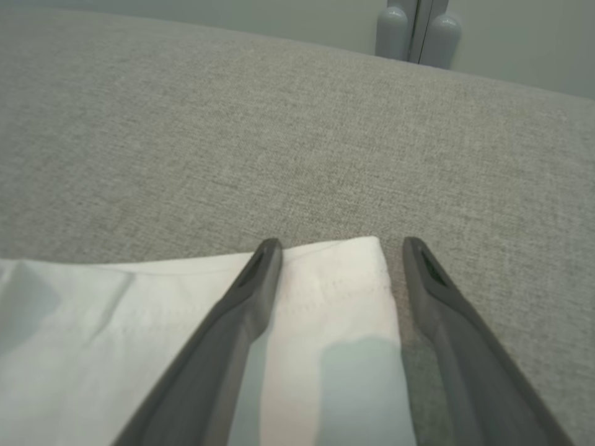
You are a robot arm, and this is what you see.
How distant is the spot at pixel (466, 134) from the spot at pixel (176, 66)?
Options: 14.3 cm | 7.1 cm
14.3 cm
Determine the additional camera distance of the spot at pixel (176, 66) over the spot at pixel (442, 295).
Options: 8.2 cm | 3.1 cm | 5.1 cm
8.2 cm
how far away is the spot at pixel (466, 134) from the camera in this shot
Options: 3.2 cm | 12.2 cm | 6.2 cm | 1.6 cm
12.2 cm
